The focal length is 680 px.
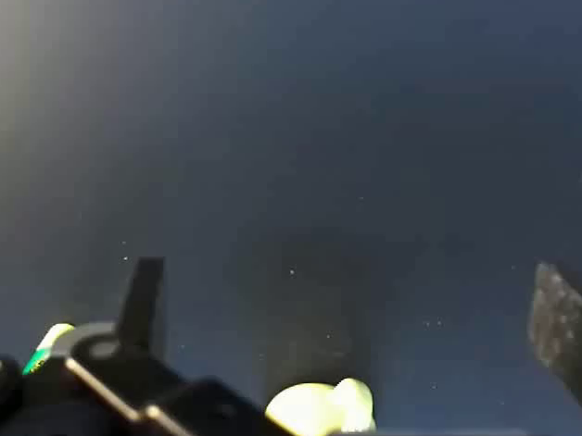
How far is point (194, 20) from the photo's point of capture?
1.310ft

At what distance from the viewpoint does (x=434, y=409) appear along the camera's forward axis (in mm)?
522

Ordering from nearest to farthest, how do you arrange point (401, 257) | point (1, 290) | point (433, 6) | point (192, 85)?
point (433, 6), point (192, 85), point (401, 257), point (1, 290)

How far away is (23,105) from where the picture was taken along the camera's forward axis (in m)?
0.436

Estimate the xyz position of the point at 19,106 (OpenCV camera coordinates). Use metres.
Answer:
(-0.180, -0.074, 0.437)

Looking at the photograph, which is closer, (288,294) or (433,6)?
(433,6)

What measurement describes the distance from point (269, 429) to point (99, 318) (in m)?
0.453

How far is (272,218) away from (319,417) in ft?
0.476

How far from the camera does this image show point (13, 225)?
0.482 metres

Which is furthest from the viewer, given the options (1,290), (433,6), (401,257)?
(1,290)

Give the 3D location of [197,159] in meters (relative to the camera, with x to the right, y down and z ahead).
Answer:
(-0.062, -0.038, 0.443)

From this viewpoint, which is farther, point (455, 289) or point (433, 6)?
point (455, 289)

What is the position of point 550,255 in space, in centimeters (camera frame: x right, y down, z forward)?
(16.4, 2.4, 45.2)

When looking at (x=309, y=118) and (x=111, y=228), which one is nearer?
(x=309, y=118)

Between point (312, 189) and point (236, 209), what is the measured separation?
54mm

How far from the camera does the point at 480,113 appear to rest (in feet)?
1.347

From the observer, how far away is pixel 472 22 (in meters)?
0.386

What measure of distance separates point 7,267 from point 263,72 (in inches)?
9.93

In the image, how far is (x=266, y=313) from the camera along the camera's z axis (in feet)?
1.629

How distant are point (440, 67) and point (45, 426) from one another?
1.112 feet

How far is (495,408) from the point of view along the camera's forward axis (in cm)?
51.6

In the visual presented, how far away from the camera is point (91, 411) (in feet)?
0.357

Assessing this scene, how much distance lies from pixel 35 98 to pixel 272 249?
0.188m
